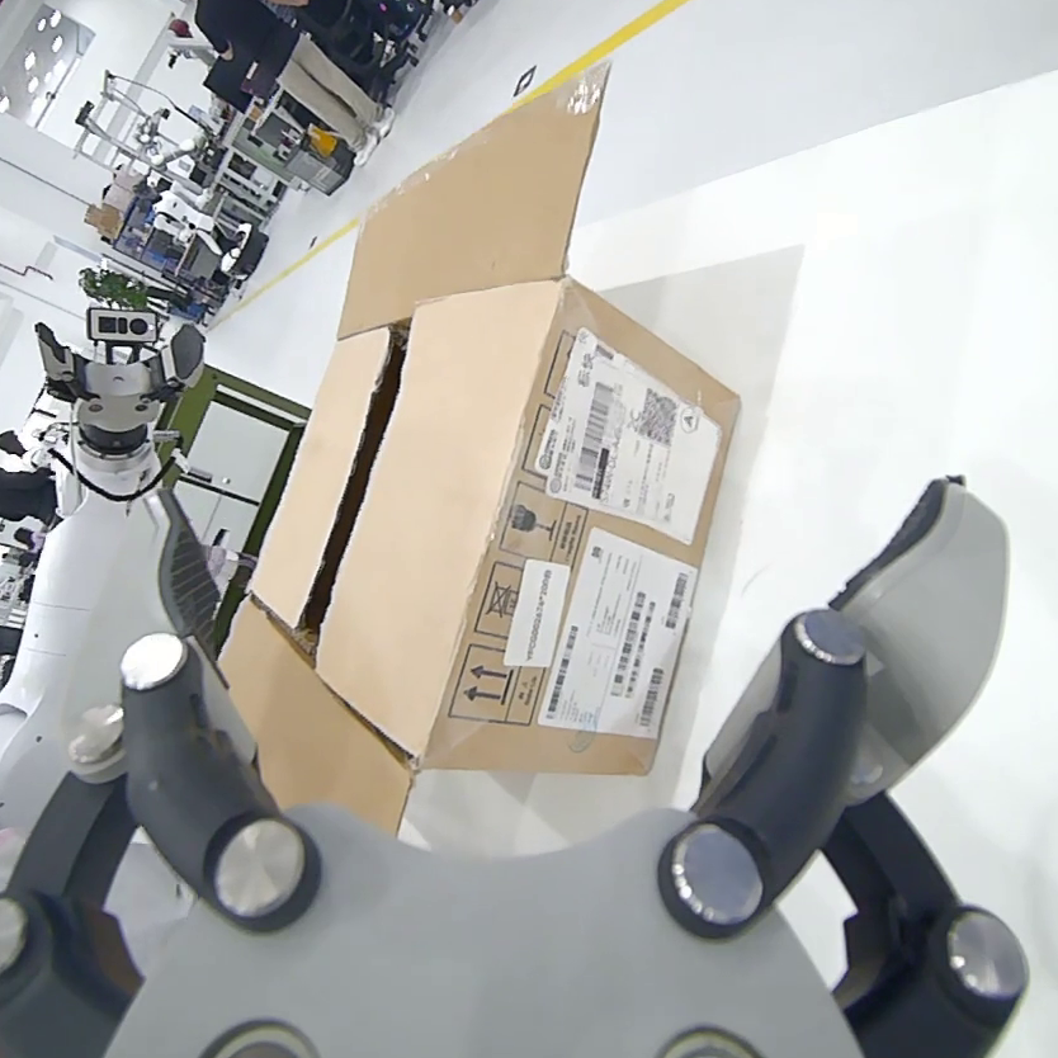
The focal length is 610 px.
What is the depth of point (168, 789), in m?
0.07
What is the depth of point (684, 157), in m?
1.55
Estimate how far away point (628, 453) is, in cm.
32.2
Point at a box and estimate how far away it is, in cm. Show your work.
Pixel: (485, 549)
Opposite edges: (424, 767), (596, 72)
Apparent size = √((596 − 424)² + (767 − 72)²) = 716 px
Physical size ≈ 34.1 cm
Distance from the camera = focal length × physical size ÷ apparent size = 610 × 34.1 ÷ 716 = 29.1 cm
